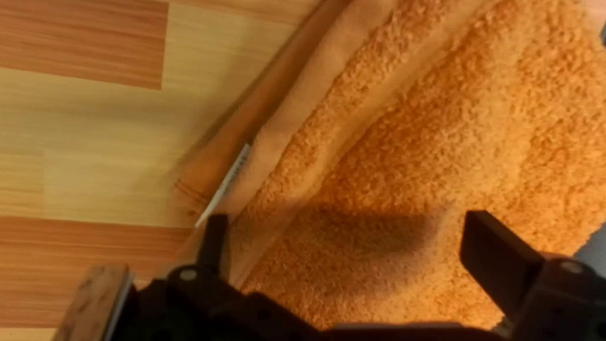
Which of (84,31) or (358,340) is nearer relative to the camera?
(358,340)

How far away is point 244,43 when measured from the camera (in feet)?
0.515

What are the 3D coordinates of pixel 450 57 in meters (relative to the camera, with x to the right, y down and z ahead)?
(0.053, -0.041, 0.160)

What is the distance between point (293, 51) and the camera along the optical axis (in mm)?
160

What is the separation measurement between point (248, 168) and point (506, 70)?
102 mm

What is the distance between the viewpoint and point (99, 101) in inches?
6.03

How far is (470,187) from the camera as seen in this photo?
181mm

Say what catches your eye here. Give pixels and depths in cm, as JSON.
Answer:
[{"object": "wooden countertop", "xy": [32, 129], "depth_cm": 15.2}, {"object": "orange towel", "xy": [448, 147], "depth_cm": 16.8}]

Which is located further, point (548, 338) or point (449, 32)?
point (449, 32)

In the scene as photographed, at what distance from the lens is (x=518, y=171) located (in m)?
0.187

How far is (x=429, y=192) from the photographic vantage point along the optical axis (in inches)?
6.88

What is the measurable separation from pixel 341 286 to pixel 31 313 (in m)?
0.138

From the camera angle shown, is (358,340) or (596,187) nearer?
(358,340)

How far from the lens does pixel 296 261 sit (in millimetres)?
179

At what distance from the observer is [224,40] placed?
15.5 cm

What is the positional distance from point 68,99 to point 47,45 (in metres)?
0.019

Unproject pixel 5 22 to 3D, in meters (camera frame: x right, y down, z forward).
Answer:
(-0.097, -0.048, 0.136)

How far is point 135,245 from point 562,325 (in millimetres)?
154
